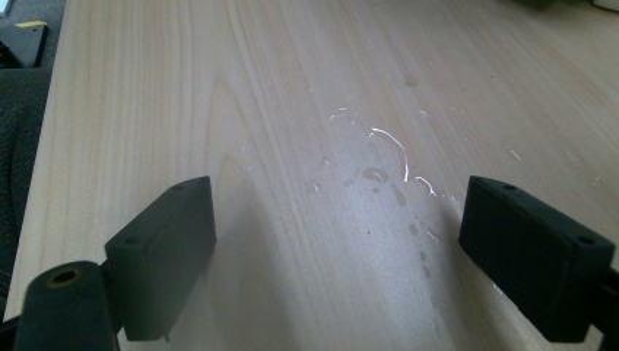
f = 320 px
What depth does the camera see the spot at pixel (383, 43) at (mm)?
Looks like 149 mm.
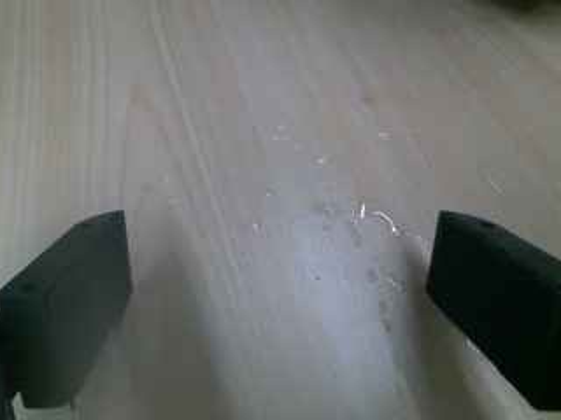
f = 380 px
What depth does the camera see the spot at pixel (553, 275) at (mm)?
Looks like 65 mm.
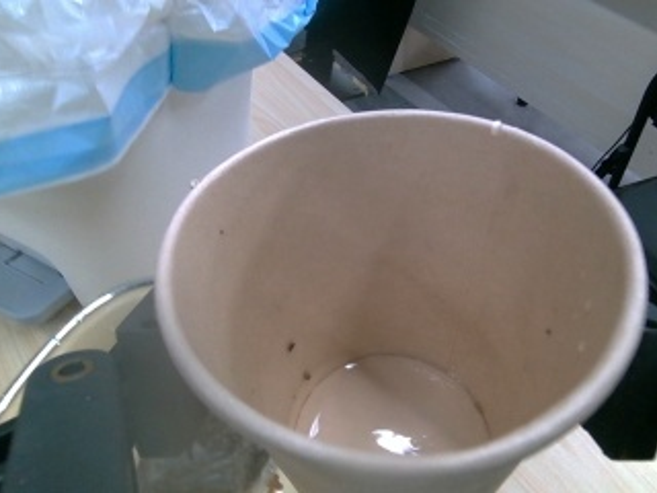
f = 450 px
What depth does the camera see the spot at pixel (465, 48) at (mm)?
Looks like 1624 mm.
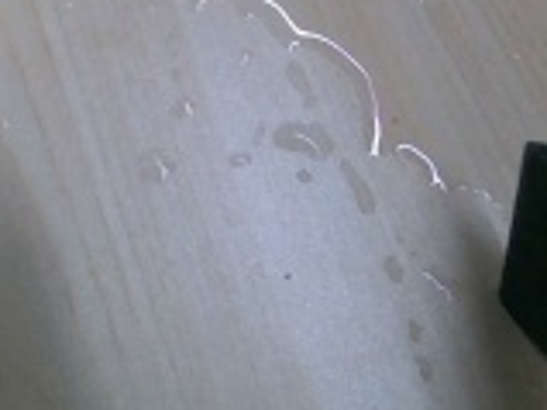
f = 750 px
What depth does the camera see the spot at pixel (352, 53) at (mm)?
Looks like 124 mm.
